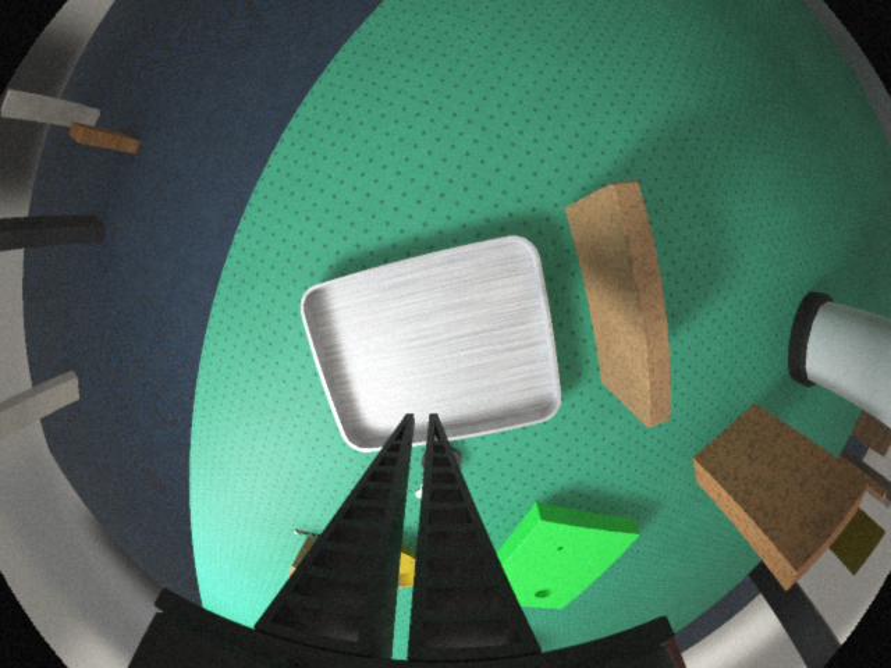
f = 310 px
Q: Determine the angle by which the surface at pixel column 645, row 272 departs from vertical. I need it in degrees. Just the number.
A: 90
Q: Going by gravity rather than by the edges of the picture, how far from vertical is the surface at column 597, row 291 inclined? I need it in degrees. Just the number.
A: 0
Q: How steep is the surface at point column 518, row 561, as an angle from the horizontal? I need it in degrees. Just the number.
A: 1
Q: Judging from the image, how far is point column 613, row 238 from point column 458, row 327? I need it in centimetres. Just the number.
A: 9
